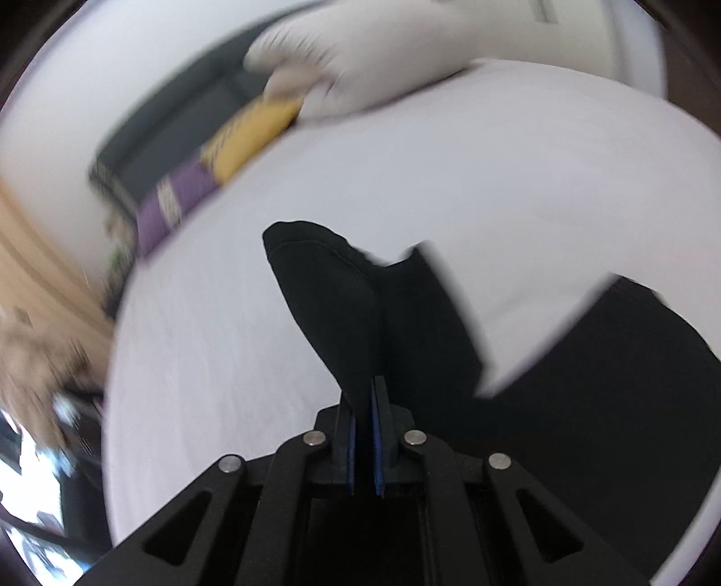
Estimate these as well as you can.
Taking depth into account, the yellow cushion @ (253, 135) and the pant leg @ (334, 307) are 41 inches apart.
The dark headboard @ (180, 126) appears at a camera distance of 48 inches.
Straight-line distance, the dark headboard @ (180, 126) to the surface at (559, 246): 80 inches.
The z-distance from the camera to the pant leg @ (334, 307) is 6 inches.
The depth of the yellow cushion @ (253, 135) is 34 inches.
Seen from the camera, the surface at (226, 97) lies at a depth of 49 inches.
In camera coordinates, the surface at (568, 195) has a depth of 9 inches.
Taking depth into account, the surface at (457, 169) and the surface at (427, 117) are 11 inches apart.
